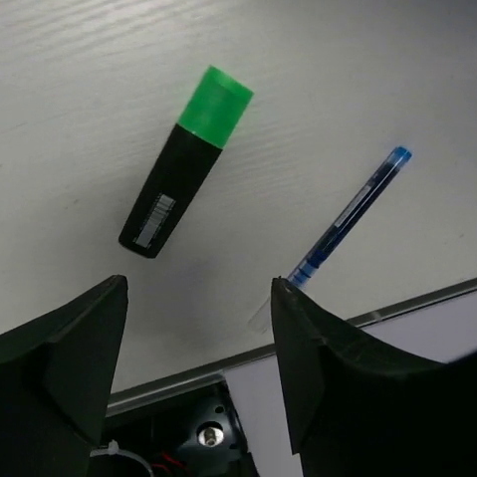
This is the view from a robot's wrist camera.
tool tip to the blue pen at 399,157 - 14.8 cm.
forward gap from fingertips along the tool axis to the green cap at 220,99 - 9.1 cm.
